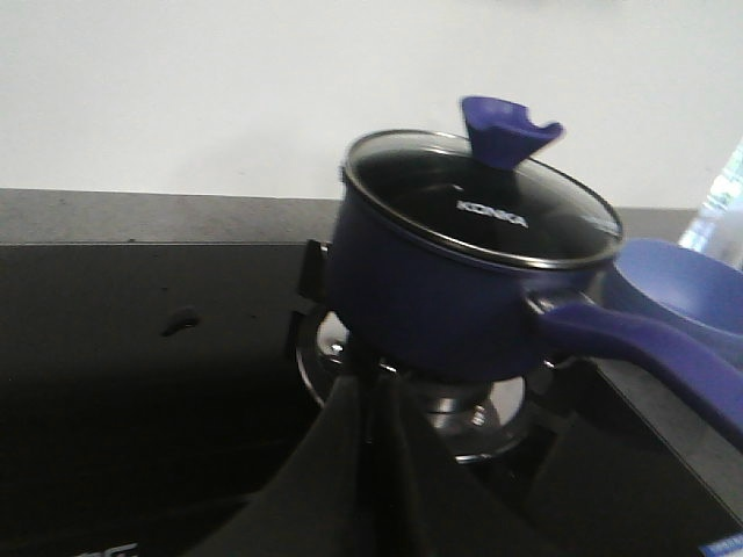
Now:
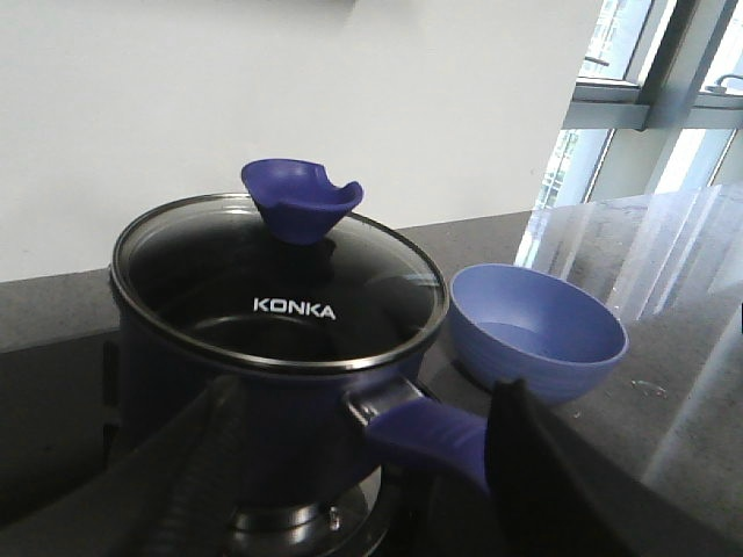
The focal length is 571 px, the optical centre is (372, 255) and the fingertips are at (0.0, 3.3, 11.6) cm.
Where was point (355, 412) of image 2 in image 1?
[532, 304]
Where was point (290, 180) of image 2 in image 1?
[498, 115]
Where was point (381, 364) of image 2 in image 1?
[560, 269]
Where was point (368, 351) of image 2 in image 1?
[551, 256]
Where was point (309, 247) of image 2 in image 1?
[506, 173]
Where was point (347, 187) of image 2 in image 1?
[549, 127]
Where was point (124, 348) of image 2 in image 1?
[342, 231]
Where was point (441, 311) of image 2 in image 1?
[617, 245]
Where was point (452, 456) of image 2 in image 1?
[628, 335]
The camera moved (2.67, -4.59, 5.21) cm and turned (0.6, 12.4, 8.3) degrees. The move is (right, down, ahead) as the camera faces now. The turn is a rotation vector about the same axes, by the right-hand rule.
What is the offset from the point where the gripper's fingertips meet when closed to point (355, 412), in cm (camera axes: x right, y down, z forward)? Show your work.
In image 1: (532, 304)
Lens distortion: small
Corrected for the turn = (532, 304) rotated by (-0.6, -12.4, -8.3) degrees = (410, 294)
Disparity in y = 294 - 412 = -118 px
Pixels from centre = 294 - 255 = 39 px
Depth = (focal length * move down - pixels from centre * move ahead) / disparity = (571 * (-4.59) - 39 * 5.21) / (-118) = (-2620.89 - 203.19) / (-118) = -2824.08 / (-118) = 23.9 cm
Right of the camera = (x - centre x) * depth / focal length = (355 - 372) * 23.9 / 571 = -0.7 cm
Down from the camera = (y - centre y) * depth / focal length = (412 - 255) * 23.9 / 571 = 6.6 cm
From the fingertips = (right, down, depth) - fingertips = (-0.7, 6.6, 23.9) - (0.0, 3.3, 11.6) = (-0.7, 3.3, 12.3) cm
Would closing now pinch that exact spot? no
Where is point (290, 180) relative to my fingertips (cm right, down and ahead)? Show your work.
In image 1: (498, 115)
Lens distortion: small
Corrected for the turn = (498, 115) rotated by (-0.6, -12.4, -8.3) degrees = (352, 117)
Disparity in y = 117 - 180 = -63 px
Pixels from centre = 117 - 255 = -138 px
Depth = (focal length * move down - pixels from centre * move ahead) / disparity = (571 * (-4.59) - (-138) * 5.21) / (-63) = (-2620.89 - (-718.98)) / (-63) = -1901.91 / (-63) = 30.2 cm
Right of the camera = (x - centre x) * depth / focal length = (290 - 372) * 30.2 / 571 = -4.3 cm
Down from the camera = (y - centre y) * depth / focal length = (180 - 255) * 30.2 / 571 = -4.0 cm
From the fingertips = (right, down, depth) - fingertips = (-4.3, -4.0, 30.2) - (0.0, 3.3, 11.6) = (-4.3, -7.3, 18.6) cm
Would closing now pinch that exact spot? no
